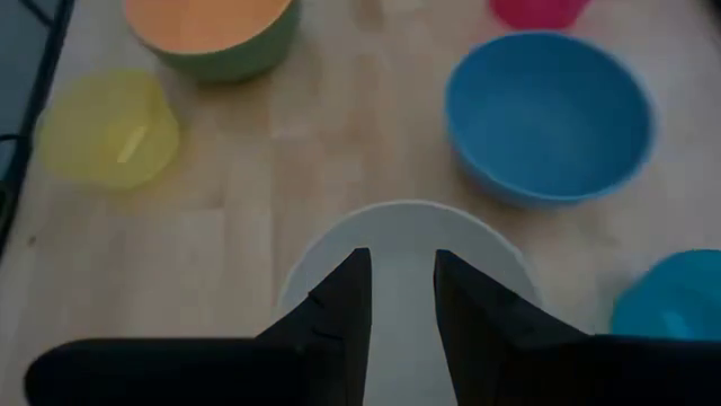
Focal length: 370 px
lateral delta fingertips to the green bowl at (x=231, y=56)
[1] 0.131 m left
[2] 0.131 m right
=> [1]
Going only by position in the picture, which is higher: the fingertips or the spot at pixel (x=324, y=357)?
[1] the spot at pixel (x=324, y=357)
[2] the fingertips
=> [2]
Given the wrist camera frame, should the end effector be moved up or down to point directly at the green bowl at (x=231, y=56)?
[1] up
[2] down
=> [1]
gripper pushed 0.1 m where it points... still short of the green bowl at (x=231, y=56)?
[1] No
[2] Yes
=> [2]
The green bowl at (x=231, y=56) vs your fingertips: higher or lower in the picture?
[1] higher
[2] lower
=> [1]
